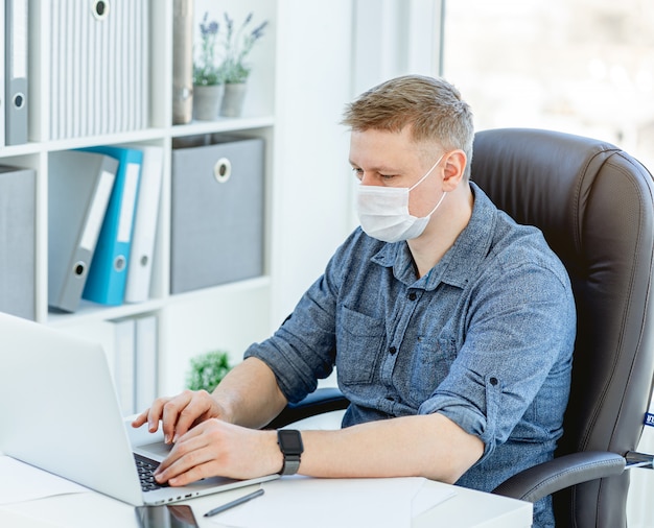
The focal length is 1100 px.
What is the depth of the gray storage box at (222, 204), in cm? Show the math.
Edges: (213, 135), (213, 287)
Real size ≈ 37.1 cm
Apparent size = 287 - 135 = 152 px
Distance from the camera = focal length * real size / apparent size = 1100 * 37.1 / 152 = 268.5 cm
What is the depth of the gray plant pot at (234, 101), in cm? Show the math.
Edges: (236, 82), (231, 117)
Real size ≈ 8.7 cm
Apparent size = sqrt((236 - 231)^2 + (117 - 82)^2) = 35 px
Distance from the camera = focal length * real size / apparent size = 1100 * 8.7 / 35 = 273.4 cm
